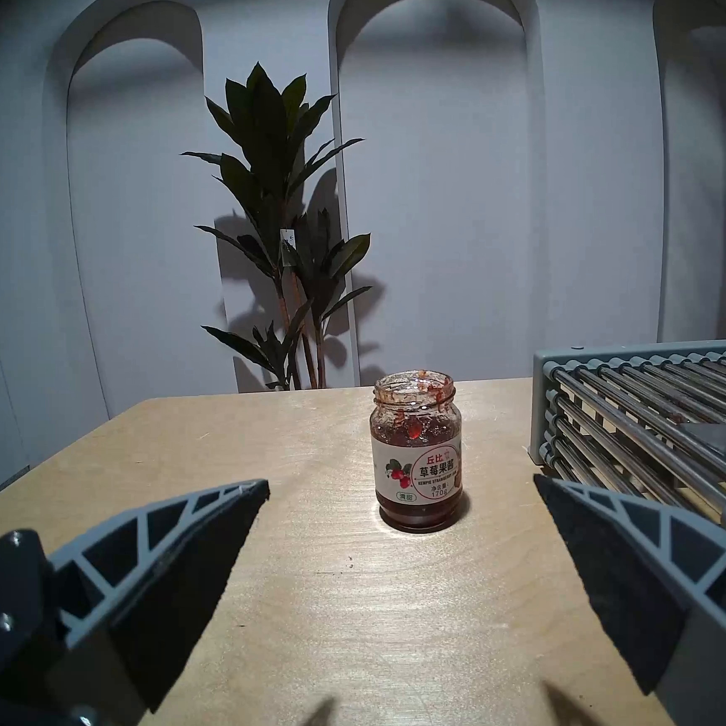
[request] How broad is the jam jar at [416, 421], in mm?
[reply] 54 mm
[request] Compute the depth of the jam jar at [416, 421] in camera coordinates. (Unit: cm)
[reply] 23.6 cm
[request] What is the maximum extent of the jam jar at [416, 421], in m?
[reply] 0.100 m
